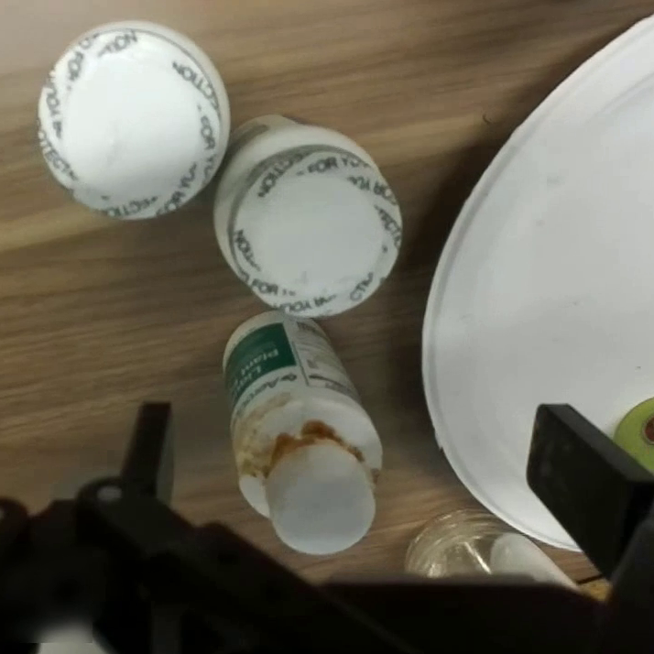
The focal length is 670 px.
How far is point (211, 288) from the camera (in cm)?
24.5
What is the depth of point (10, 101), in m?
0.218
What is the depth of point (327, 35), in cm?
21.6
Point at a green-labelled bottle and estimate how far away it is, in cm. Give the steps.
Position in the image: (299, 402)
Edge pixels: (232, 445), (371, 420)
Size in the image = sqrt((371 - 232)^2 + (445 - 420)^2) = 141 px
Real size ≈ 3.9 cm
Depth = focal length * real size / size in the image = 670 * 3.9 / 141 = 18.5 cm
